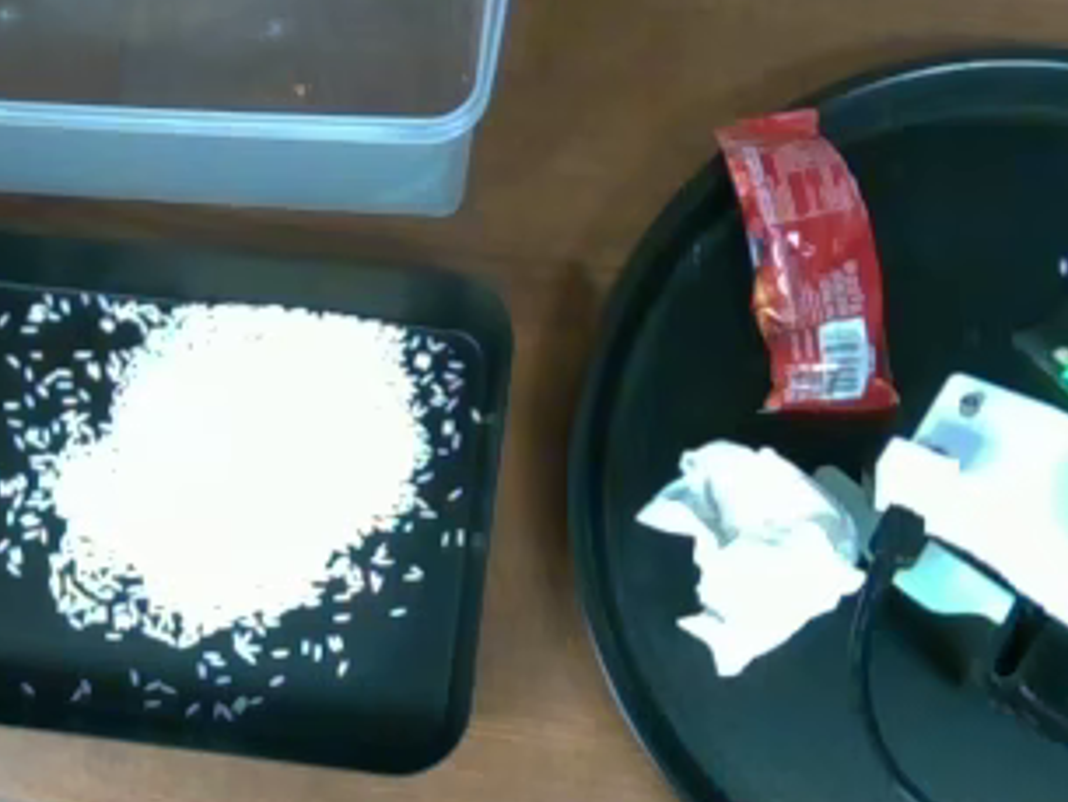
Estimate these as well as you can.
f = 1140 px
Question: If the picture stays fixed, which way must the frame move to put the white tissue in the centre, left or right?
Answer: Right

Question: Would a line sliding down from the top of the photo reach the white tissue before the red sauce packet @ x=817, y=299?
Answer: No

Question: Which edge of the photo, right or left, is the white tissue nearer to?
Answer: Right

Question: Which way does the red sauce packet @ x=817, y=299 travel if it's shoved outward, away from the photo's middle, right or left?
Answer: Right

